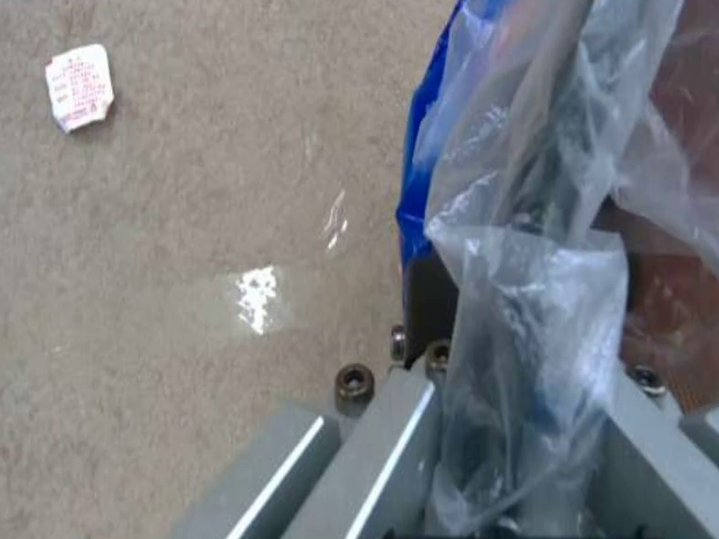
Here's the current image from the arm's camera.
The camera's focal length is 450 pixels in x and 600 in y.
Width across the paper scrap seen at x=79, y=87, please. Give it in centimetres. ~4.9 centimetres
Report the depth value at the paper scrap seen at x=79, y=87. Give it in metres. ~0.357 metres
